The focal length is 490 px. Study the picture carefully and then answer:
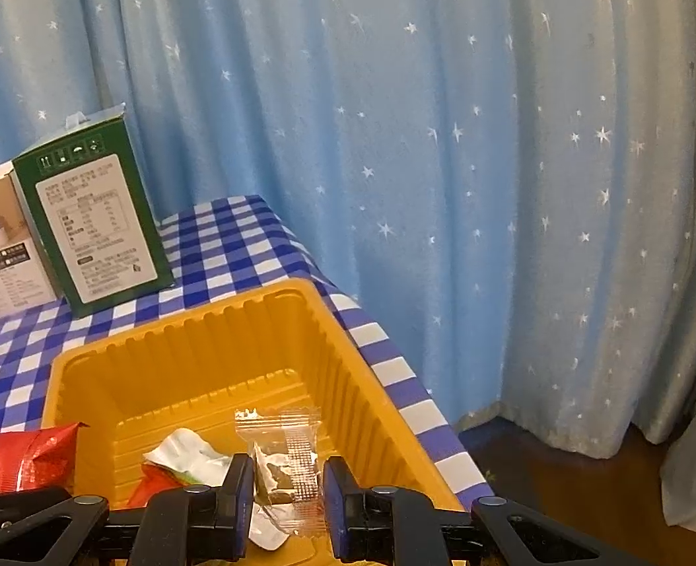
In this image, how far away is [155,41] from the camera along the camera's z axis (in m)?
0.66

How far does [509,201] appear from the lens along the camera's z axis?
0.92 meters

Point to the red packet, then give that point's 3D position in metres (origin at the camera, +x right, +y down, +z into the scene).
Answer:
(35, 456), at (-0.116, 0.063, 0.150)

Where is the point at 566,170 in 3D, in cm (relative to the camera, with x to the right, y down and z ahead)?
(39.9, -21.3, 82.5)

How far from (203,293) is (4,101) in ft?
2.09

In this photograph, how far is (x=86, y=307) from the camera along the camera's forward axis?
511 mm

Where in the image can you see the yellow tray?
(222, 327)

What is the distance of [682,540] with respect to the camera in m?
0.89

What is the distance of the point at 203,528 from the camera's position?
0.263 feet

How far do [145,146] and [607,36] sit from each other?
80.4 centimetres

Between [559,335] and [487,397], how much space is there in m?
0.28

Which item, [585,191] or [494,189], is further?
[494,189]

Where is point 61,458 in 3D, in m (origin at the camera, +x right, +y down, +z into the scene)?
(-0.108, 0.065, 0.156)

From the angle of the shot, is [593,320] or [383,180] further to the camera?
[593,320]

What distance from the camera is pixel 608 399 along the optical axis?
1041 mm

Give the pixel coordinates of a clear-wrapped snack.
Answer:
(289, 459)

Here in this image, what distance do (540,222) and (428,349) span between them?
13.92 inches

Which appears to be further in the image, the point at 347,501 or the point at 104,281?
the point at 104,281

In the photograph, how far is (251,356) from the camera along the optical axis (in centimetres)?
38.7

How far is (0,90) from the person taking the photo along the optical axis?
0.71 meters

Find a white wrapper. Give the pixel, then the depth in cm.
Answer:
(183, 454), 29.2 cm
